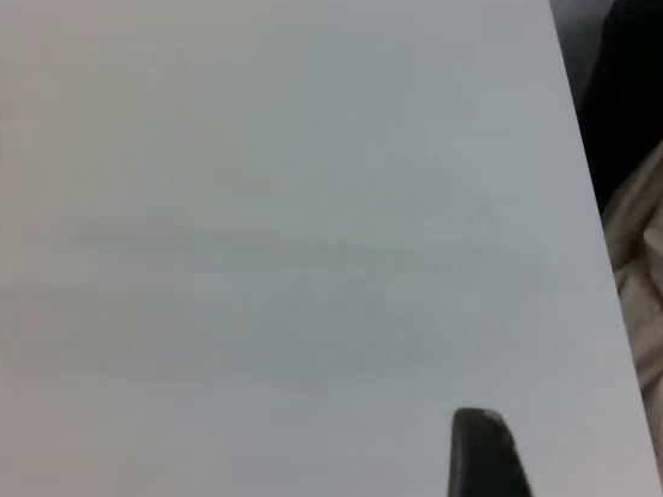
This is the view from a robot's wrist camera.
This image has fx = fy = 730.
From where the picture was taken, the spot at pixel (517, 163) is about 598 mm away.
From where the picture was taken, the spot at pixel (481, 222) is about 565 mm away.
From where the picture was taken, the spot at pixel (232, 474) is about 450 mm away.
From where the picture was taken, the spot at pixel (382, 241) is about 547 mm away.
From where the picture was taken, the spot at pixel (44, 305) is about 494 mm away.
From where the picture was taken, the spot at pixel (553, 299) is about 537 mm away.
